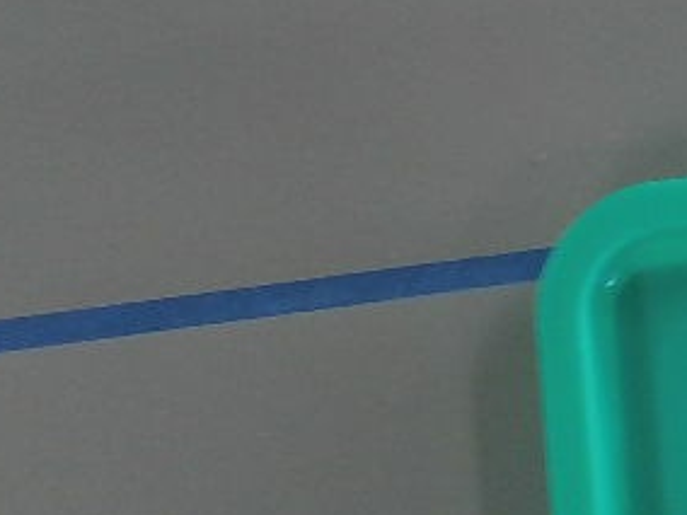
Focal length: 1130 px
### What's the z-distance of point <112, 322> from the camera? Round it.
roughly 32 centimetres

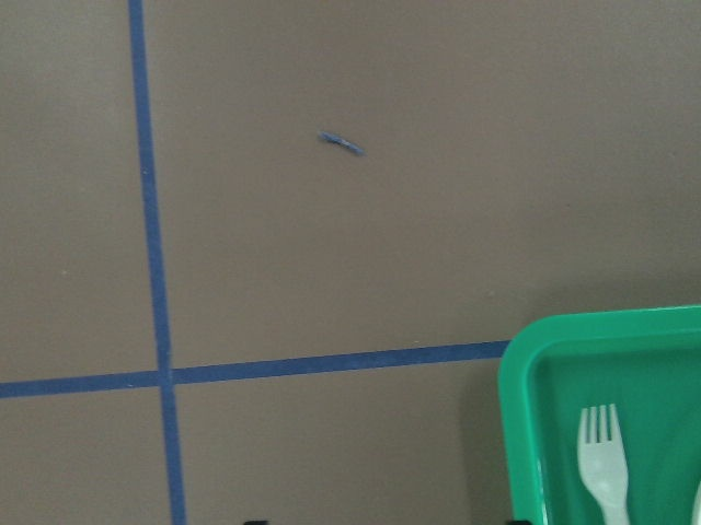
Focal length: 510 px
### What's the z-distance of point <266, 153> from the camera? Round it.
roughly 36 centimetres

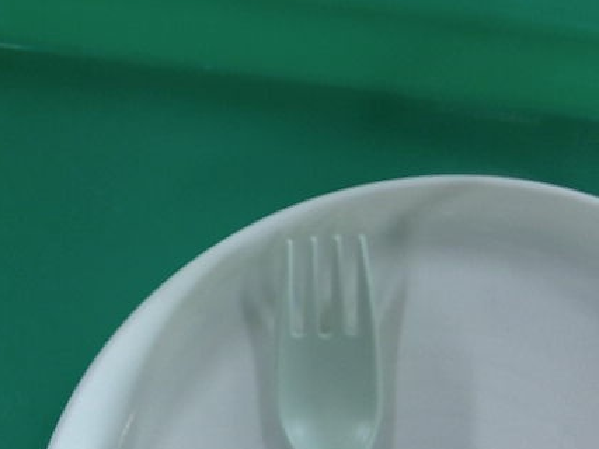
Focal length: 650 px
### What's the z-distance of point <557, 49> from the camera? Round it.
roughly 13 centimetres

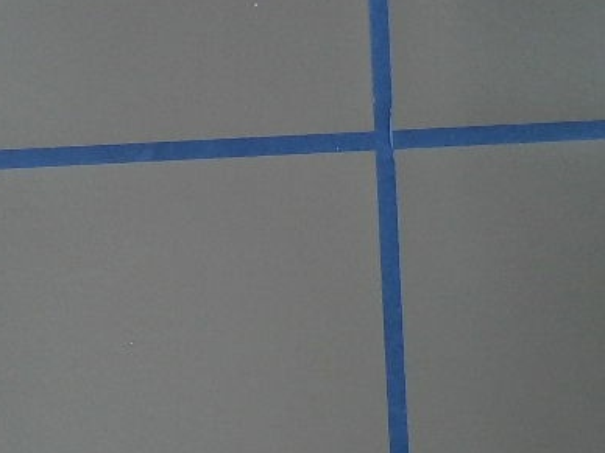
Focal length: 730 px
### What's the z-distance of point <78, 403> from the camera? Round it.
roughly 36 centimetres

